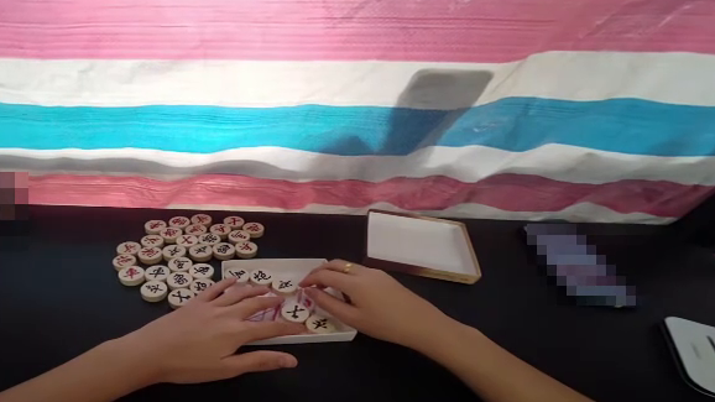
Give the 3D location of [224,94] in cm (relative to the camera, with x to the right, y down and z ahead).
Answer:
(-12.2, -13.2, 35.6)

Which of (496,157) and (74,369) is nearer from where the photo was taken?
(74,369)

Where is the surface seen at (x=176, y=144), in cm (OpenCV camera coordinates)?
(-19.5, -8.4, 40.2)

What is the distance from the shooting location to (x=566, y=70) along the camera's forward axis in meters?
0.462

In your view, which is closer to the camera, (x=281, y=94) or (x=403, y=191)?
(x=281, y=94)

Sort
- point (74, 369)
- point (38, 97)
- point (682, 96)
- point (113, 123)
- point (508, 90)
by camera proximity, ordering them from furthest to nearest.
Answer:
point (682, 96) > point (508, 90) > point (113, 123) > point (38, 97) > point (74, 369)

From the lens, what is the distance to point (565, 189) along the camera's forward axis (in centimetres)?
61.6

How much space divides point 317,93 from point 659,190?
51.4 cm

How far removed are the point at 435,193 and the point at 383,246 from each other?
133mm

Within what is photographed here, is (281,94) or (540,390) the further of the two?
(281,94)

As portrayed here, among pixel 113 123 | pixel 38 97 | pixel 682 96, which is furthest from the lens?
pixel 682 96

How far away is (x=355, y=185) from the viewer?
1.716 ft

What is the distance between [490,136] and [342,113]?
0.605 ft

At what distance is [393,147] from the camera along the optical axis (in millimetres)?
460

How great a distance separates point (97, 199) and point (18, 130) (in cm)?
15.7

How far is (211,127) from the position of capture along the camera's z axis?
39.2 centimetres

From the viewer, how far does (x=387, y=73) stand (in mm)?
378

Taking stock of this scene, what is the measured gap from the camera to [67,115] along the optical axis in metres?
0.347

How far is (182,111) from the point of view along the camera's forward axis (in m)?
0.367

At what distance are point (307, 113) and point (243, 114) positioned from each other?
0.065m

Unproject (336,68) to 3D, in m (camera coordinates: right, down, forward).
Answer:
(-0.020, -0.153, 0.362)

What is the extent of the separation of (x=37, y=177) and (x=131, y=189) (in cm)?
11.4

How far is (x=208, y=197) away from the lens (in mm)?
503
